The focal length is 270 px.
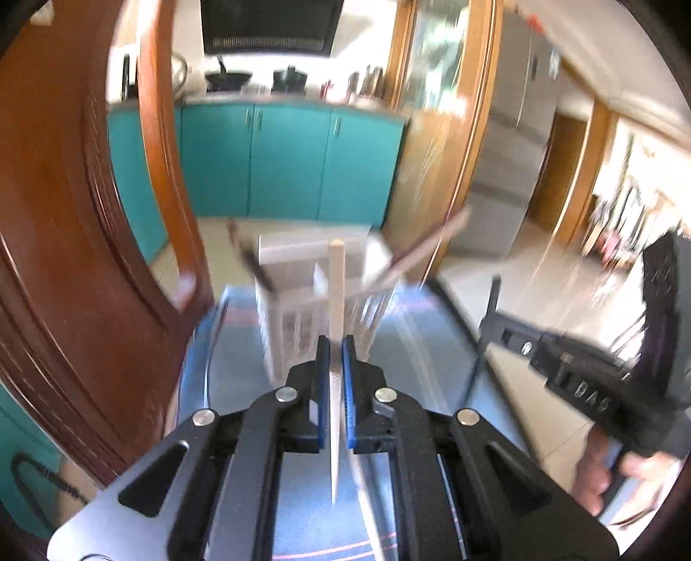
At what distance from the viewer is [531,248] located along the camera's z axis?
7.098 ft

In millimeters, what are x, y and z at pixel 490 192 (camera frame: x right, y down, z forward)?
(992, -552, 1404)

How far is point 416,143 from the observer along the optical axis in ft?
4.022

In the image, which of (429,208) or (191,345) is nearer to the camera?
(191,345)

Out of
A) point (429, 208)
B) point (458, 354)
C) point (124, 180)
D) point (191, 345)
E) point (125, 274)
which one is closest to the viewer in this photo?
point (125, 274)

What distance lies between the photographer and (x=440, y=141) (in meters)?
1.005

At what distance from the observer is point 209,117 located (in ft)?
3.591

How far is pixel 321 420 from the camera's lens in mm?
74

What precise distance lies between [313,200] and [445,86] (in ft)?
3.196

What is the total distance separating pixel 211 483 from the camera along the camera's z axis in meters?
0.051

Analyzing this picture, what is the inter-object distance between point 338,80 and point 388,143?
0.629m

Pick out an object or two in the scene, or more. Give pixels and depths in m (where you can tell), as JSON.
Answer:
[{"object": "carved wooden chair", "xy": [87, 259]}, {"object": "white utensil basket", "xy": [315, 297], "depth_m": 0.245}, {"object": "white chopstick", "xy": [336, 293]}]

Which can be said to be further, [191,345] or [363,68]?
[363,68]

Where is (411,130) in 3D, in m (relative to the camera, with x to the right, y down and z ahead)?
(0.432, -0.829, 1.265)

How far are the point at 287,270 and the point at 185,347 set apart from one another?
14.6 centimetres

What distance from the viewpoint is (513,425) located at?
28.3cm

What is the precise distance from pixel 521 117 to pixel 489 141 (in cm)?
33.6

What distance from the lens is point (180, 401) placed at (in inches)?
10.06
